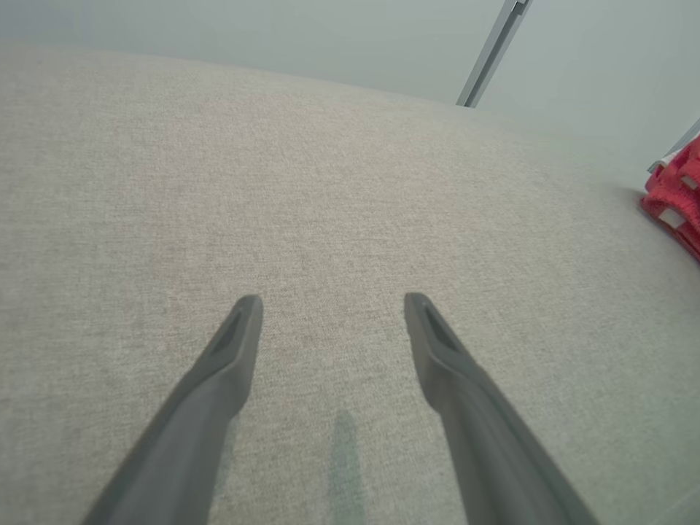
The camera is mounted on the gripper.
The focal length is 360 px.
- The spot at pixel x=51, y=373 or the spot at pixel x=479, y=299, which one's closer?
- the spot at pixel x=51, y=373
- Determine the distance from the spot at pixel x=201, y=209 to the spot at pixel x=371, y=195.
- 0.107 metres
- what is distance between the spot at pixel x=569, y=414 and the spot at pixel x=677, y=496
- 0.079 metres
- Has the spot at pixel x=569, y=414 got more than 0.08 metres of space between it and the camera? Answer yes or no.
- yes
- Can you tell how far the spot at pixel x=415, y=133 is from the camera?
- 0.336 metres
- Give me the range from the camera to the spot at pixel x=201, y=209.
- 0.184 metres
